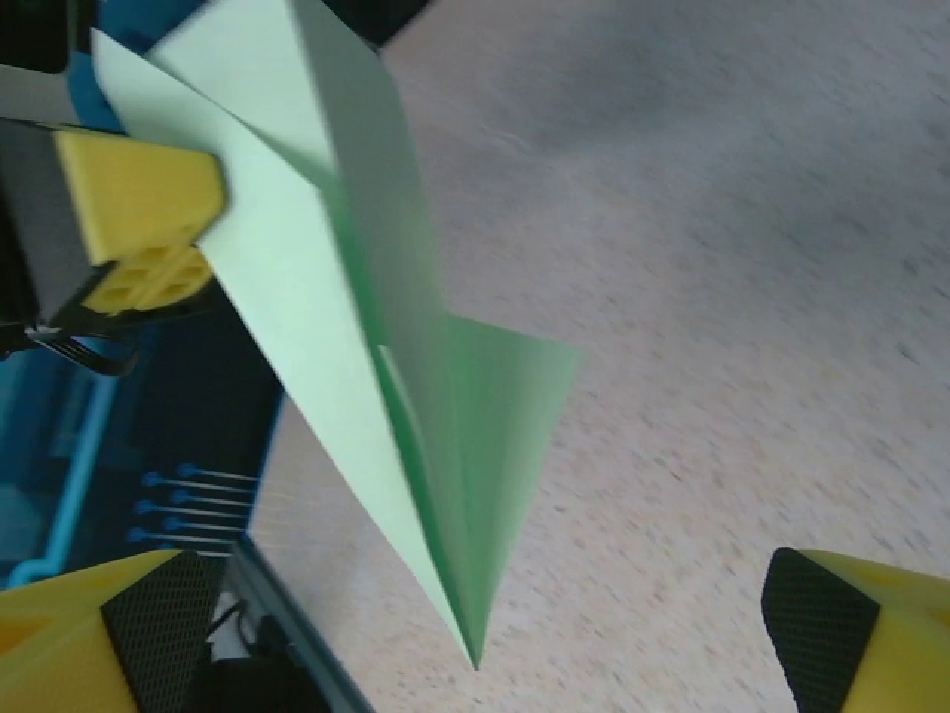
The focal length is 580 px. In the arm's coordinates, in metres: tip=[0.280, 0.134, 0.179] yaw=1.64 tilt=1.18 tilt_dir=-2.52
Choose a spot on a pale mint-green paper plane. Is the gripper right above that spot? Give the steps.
Pale mint-green paper plane: pixel (431, 404)
Going straight down, the gripper lands at: (907, 607)
Gap right in the picture: about -0.045 m
Gap up in the picture: about 0.048 m
Picture right, in the arm's axes = (cos(yaw), sin(yaw)) = (cos(1.64), sin(1.64)) = (-0.069, 0.998)
Picture up, in the arm's axes = (-sin(yaw), cos(yaw)) = (-0.998, -0.069)
Move = gap right * picture right + gap up * picture up = -0.045 * (-0.069, 0.998) + 0.048 * (-0.998, -0.069) = (-0.045, -0.048) m
New position = tip + move = (0.280, 0.134) + (-0.045, -0.048) = (0.235, 0.086) m
Distance to move = sqrt((-0.045)^2 + (-0.048)^2) = 0.066 m
Lined up (within 0.02 m)? 0.066 >= 0.02, so no
